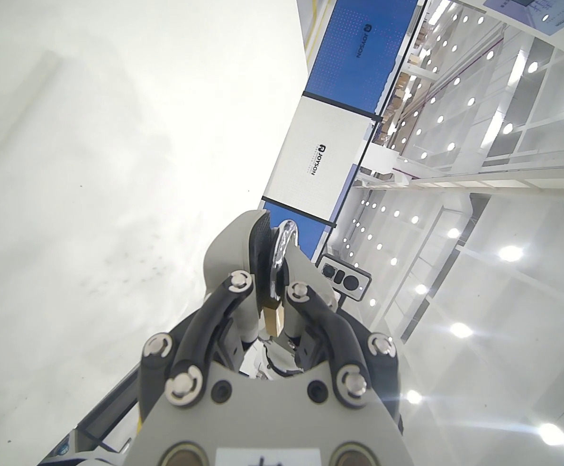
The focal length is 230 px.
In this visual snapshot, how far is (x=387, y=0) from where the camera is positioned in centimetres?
230.4

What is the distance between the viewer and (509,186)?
3.99 meters

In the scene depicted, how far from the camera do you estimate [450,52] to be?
4940mm

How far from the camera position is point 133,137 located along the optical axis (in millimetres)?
159

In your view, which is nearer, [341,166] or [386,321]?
[341,166]

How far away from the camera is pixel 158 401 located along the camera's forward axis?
0.06 meters

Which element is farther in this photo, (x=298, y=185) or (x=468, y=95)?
(x=468, y=95)

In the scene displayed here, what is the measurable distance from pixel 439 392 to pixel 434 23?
26.462 ft

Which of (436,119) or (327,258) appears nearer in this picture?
(327,258)

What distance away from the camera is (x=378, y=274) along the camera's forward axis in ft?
20.77

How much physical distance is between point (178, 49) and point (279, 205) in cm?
305.9

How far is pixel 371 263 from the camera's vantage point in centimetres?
669.4

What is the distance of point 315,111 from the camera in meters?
2.79

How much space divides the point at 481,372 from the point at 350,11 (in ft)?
19.81

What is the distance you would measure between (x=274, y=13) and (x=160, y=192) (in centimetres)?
26.2

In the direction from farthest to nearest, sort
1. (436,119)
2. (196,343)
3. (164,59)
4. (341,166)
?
1. (436,119)
2. (341,166)
3. (164,59)
4. (196,343)

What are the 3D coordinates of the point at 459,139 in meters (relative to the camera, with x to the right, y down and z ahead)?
(3.789, -1.995, 4.744)

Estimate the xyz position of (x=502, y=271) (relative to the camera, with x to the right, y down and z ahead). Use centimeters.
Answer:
(402.8, 69.7, 399.9)

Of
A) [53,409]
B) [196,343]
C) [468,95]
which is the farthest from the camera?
[468,95]

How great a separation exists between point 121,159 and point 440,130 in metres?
6.85

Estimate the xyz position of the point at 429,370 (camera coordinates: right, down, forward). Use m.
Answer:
(3.164, 2.949, 4.720)

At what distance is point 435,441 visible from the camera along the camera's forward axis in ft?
13.96

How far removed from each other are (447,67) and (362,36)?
13.784 feet
